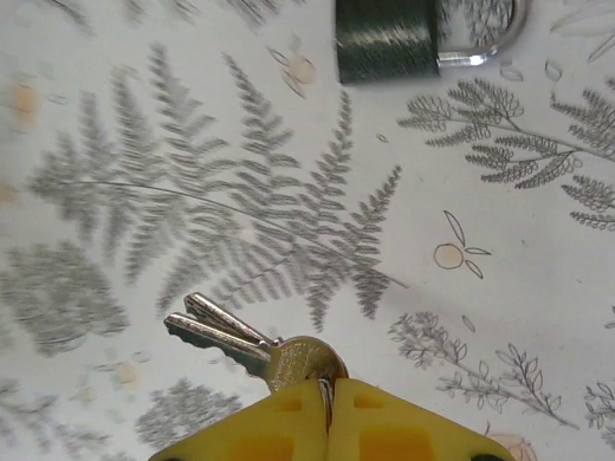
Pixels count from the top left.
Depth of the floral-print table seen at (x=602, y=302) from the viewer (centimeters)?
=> 12.4
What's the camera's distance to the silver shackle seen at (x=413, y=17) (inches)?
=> 4.6
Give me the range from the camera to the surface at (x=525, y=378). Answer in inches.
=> 5.3
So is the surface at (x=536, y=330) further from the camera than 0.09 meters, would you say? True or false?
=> true
